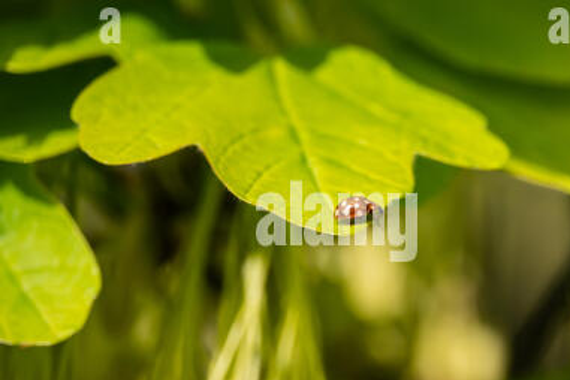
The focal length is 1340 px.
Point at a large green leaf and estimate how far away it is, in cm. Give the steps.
Location: (280, 118)
Endpoints: (77, 100), (504, 148)
Size in pixels = sqrt((504 - 77)**2 + (148 - 100)**2) = 430 px
Actual size ~ 5.8 cm
Depth = focal length * actual size / size in pixels = 1340 * 5.8 / 430 = 18.1 cm
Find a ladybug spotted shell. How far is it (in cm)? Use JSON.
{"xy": [355, 208], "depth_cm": 16.3}
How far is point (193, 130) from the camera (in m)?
0.18
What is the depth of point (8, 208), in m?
0.18
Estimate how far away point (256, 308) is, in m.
0.20
